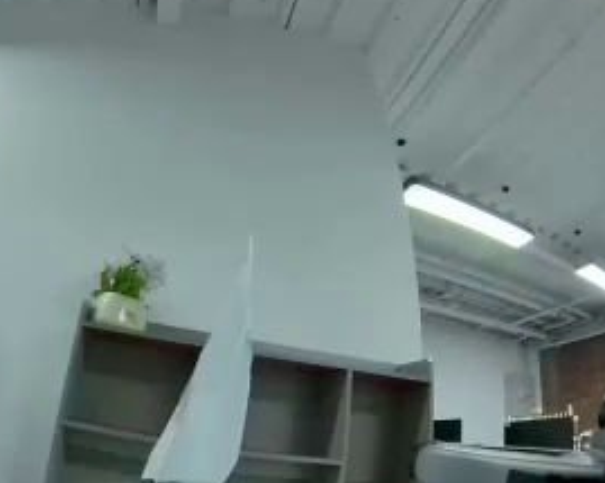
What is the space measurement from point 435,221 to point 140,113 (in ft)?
9.58

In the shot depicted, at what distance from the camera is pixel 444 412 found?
11.799ft

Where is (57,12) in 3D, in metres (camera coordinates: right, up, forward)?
(-1.015, 1.194, 1.254)

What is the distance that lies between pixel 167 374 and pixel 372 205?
90.5 centimetres

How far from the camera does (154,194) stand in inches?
36.97

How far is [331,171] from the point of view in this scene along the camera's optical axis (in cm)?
128.4

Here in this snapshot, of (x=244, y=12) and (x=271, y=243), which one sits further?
(x=244, y=12)

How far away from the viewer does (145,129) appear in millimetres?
1055

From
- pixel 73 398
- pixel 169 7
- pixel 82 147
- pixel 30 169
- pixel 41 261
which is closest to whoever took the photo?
pixel 73 398

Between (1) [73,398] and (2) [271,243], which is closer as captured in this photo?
(1) [73,398]

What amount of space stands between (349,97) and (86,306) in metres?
1.44

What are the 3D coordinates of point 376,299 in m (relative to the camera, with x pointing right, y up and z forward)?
(0.230, -0.171, 1.088)

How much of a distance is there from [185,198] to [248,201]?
194mm

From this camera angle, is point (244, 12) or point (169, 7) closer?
point (169, 7)

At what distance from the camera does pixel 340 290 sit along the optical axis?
1.04m

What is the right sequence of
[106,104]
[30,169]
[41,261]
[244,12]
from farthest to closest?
[244,12], [106,104], [30,169], [41,261]

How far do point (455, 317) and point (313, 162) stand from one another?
12.175ft

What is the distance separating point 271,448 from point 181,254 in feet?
1.83

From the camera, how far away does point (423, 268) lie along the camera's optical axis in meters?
3.65

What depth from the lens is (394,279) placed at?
3.815 ft

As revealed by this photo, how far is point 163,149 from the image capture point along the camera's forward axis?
1.04 m

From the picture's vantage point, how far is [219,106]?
4.068 ft

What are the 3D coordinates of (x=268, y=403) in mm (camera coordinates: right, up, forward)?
(-63, -395, 790)
